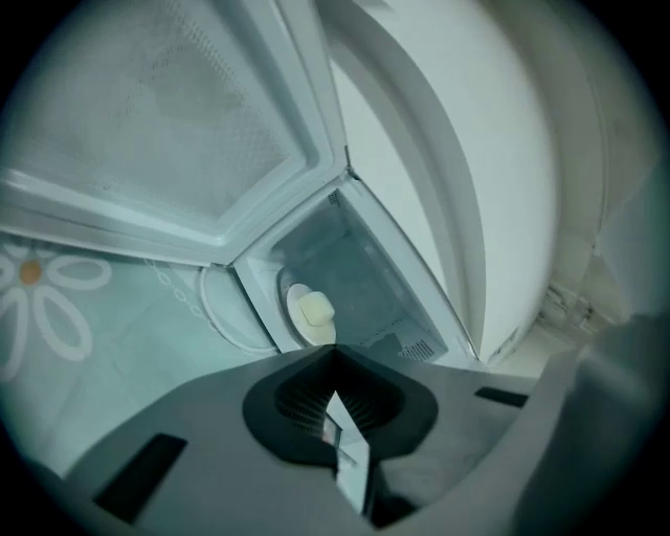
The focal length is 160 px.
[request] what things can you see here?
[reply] there's an open microwave with a pale yellowish block on a white dish inside, a flower-patterned surface, a big white curved object and part of the gripper.
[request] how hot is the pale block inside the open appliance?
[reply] i can't tell its temperature from a photo.
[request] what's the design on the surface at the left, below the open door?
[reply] a white outlined flower with an orange center
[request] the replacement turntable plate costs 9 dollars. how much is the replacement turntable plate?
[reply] it costs 9 dollars.
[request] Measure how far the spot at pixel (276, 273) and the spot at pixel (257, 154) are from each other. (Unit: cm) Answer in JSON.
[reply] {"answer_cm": 20.6}
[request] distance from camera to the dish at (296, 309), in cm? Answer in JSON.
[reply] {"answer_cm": 25.1}
